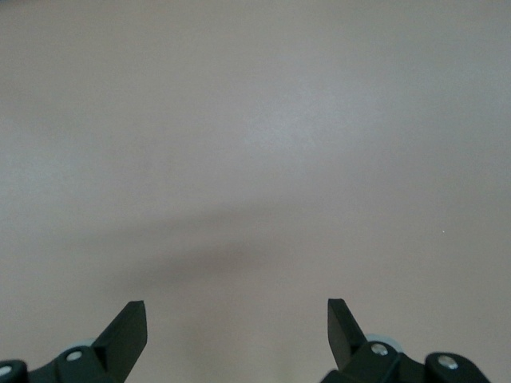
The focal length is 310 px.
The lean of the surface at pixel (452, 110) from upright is 90°.
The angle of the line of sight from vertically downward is 6°.
